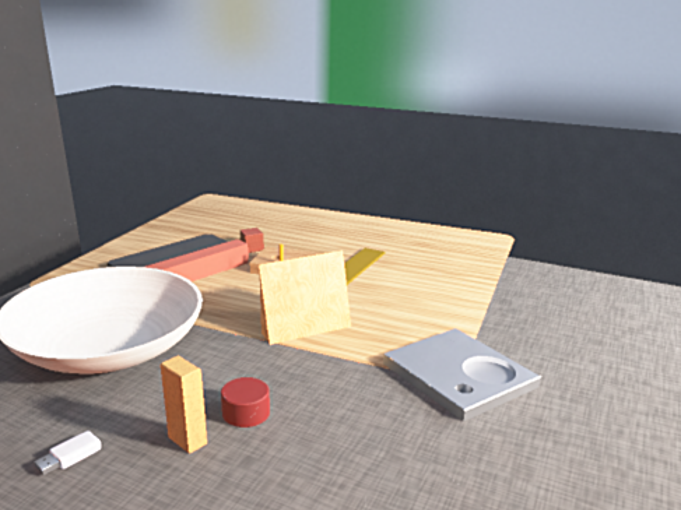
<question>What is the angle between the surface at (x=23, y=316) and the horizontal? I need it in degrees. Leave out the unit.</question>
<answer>53</answer>
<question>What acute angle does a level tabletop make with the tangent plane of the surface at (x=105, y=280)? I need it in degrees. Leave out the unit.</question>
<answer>60</answer>
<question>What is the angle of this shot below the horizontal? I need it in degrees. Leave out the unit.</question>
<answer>22</answer>
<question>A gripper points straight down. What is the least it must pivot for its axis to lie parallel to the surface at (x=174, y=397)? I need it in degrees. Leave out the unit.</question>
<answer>0</answer>
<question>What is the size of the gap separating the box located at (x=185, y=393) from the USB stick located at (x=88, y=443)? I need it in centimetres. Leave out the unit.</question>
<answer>4.6</answer>
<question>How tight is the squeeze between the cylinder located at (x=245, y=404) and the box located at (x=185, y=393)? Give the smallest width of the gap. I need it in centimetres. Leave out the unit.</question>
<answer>2.5</answer>
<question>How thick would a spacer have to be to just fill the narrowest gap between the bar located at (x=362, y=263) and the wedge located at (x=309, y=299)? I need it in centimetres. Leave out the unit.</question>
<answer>6.8</answer>
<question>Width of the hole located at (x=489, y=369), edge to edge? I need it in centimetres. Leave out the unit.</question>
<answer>4.2</answer>
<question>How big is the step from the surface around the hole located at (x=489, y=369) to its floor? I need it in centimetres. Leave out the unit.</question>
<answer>0.5</answer>
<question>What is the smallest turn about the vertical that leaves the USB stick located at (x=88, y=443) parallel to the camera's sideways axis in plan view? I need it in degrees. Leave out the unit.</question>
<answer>50</answer>
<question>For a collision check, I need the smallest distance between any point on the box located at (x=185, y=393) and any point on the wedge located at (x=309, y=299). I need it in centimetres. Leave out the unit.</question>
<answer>13.2</answer>
